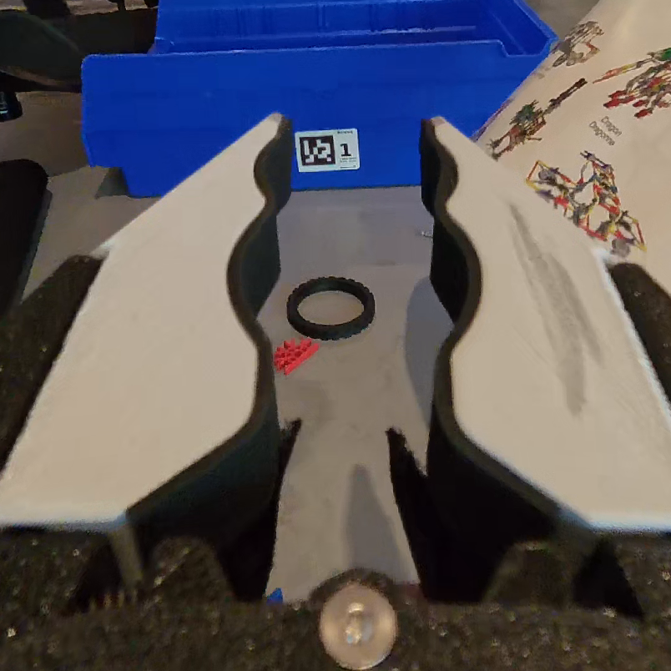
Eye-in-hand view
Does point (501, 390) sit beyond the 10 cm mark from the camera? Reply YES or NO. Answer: NO
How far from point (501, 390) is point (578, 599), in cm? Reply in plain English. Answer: Point (578, 599) and point (501, 390) sit about 2.1 cm from each other.
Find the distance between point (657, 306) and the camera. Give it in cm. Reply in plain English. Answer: The estimated depth of point (657, 306) from the camera is 8.7 cm.
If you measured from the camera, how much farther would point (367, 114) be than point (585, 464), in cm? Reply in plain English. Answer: In this image, point (367, 114) is behind point (585, 464) by roughly 32.9 cm.
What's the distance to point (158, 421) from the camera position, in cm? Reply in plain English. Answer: Relative to the camera, point (158, 421) sits at a depth of 7.6 cm.
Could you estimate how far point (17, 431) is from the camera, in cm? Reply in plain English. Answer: The distance between the lens and point (17, 431) is 7.5 cm.
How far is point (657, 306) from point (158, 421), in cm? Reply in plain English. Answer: The real-world distance between point (657, 306) and point (158, 421) is approximately 6.3 cm.
